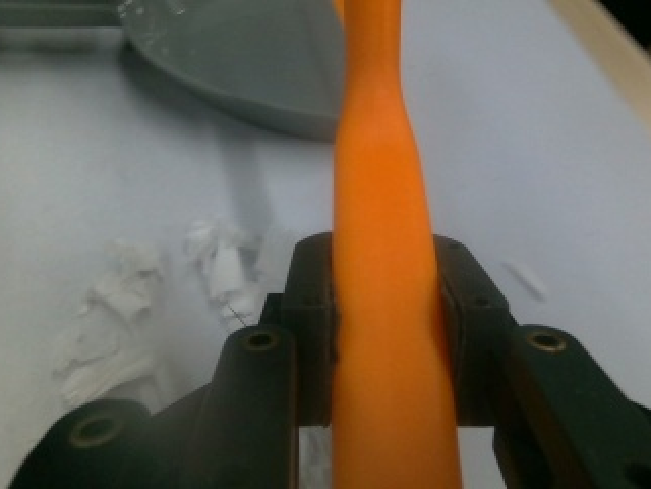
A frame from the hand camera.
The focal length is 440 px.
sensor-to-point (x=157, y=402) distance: 6.4in
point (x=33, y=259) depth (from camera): 7.4in
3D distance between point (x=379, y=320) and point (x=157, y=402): 4.6in
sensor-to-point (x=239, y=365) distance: 2.6in
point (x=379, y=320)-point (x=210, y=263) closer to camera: point (x=379, y=320)
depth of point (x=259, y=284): 7.7in
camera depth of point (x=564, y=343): 2.7in
